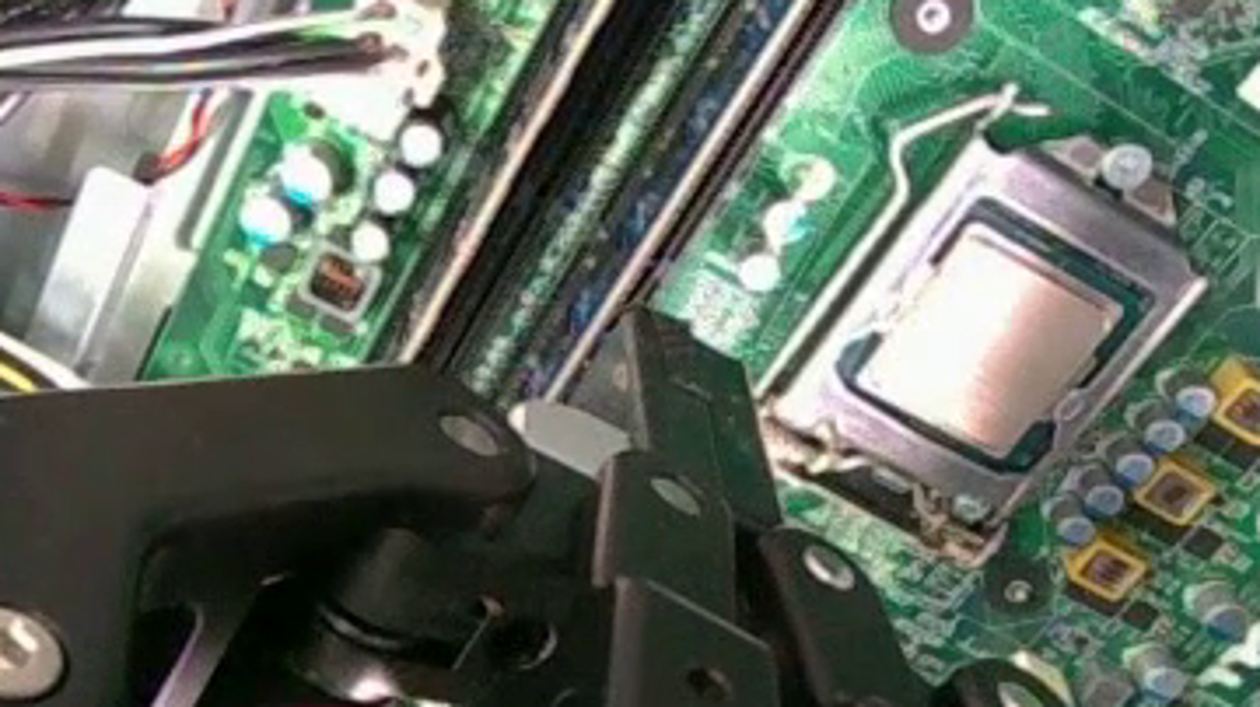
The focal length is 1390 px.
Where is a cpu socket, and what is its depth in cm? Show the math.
Pixel: (988, 316)
Edge pixels: (843, 492), (1099, 190)
Span in pixels = √((1099 - 843)² + (492 - 190)²) = 396 px
Real span ≈ 6.5 cm
Distance from the camera = focal length × real span / span in pixels = 1390 × 6.5 / 396 = 22.8 cm
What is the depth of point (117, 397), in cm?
9.9
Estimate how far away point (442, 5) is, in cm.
18.6
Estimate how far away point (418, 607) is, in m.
0.111
